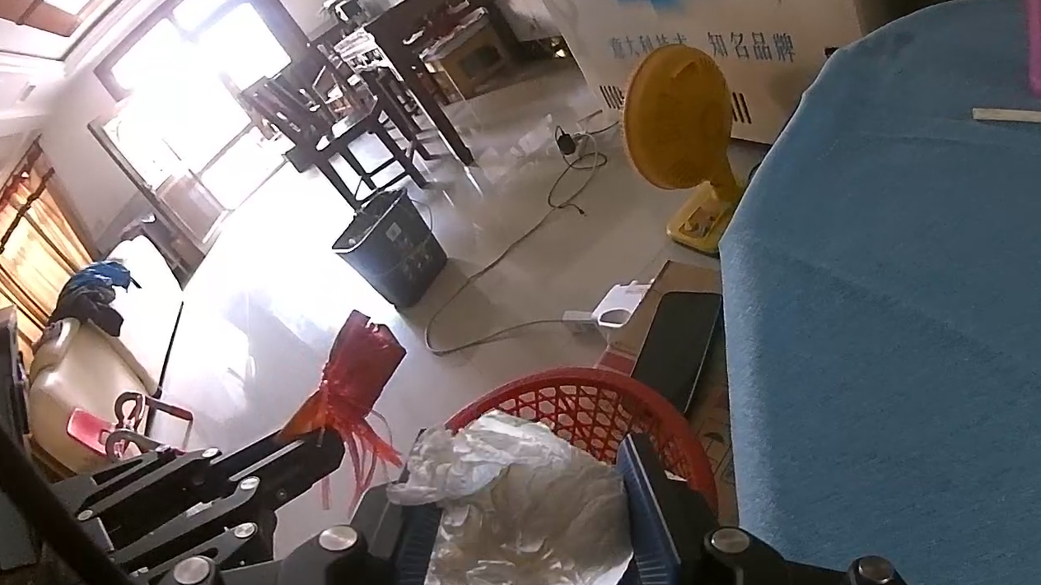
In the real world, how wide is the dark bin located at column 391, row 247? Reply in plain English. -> In reality, the dark bin located at column 391, row 247 is 0.34 m wide.
